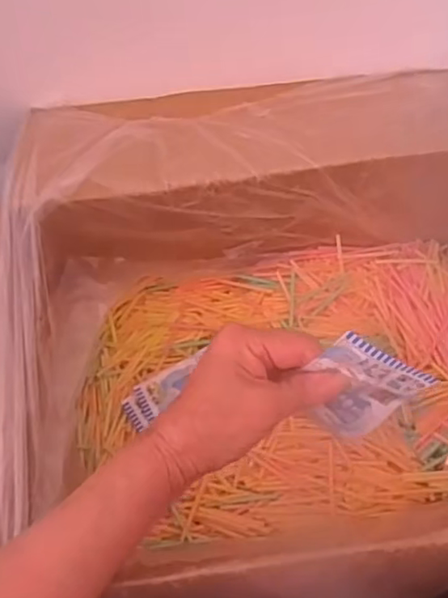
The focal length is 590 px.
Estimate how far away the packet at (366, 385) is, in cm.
36.1
